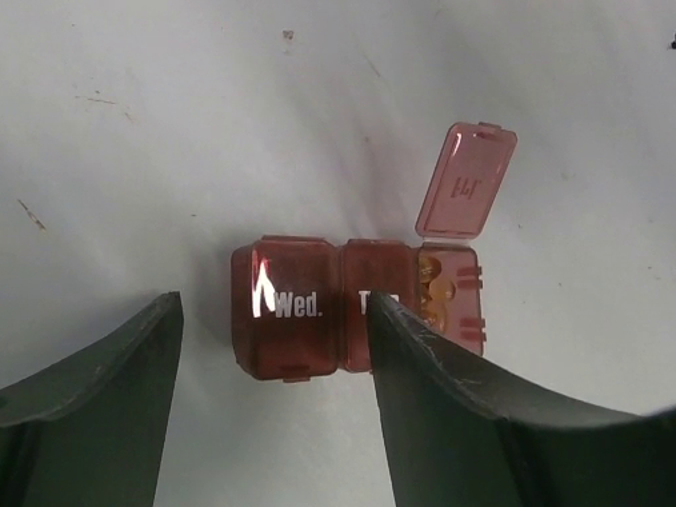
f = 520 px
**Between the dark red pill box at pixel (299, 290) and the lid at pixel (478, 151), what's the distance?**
71 mm

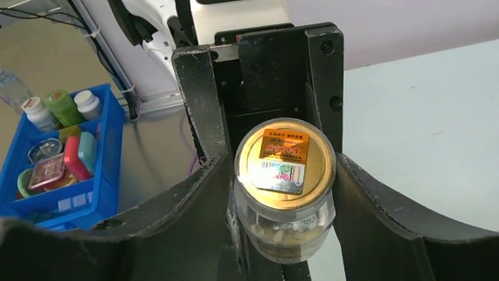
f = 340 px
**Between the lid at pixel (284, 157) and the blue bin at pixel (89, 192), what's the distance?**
636 mm

